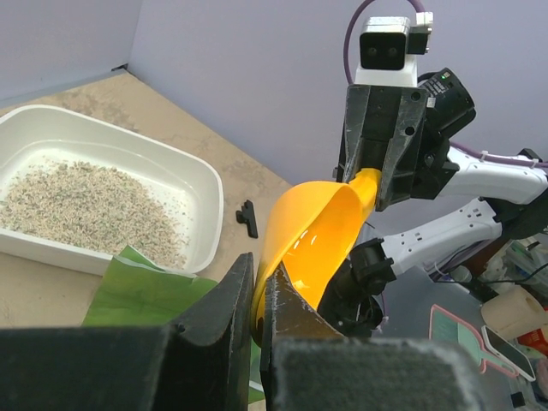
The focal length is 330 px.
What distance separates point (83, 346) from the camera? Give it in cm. 3.2cm
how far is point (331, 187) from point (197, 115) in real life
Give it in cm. 83.3cm
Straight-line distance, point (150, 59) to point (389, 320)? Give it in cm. 88.9cm
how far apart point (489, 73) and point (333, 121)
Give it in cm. 33.4cm
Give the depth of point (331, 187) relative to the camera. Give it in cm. 17.0cm
